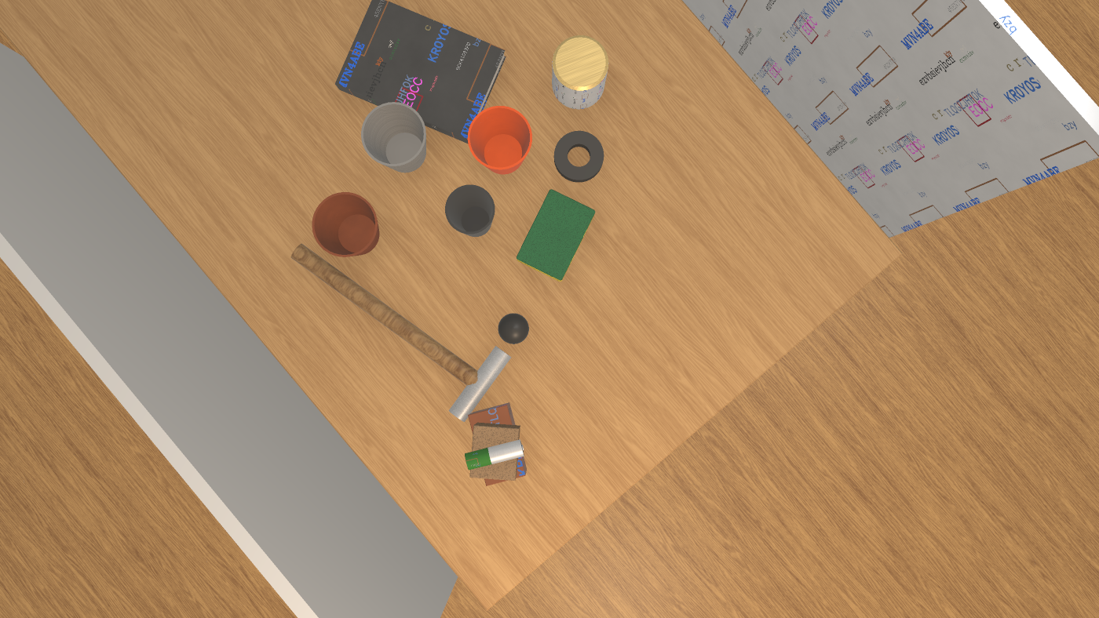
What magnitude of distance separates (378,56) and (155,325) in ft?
1.864

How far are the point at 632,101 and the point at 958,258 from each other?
3.643ft

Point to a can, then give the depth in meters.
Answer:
[579,71], 1.403 meters

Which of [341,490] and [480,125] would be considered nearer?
[480,125]

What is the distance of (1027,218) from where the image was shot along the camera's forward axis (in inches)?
90.77

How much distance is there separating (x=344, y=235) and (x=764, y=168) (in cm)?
59.8

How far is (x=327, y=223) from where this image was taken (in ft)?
4.760

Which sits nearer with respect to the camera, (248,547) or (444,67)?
(248,547)

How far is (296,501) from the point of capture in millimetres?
1636

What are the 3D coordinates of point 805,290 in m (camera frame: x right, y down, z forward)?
(0.358, -0.026, 1.498)

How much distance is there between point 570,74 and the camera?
4.603 ft

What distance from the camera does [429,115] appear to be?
4.850ft

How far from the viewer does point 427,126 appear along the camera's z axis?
4.950 ft

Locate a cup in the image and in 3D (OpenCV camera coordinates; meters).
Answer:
[345,225], at (-0.285, -0.117, 1.498)

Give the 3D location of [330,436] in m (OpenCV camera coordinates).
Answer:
(-0.443, 0.258, 2.164)

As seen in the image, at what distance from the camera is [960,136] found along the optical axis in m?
1.373

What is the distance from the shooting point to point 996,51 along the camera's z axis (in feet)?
3.828

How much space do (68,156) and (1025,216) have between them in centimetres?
194.6
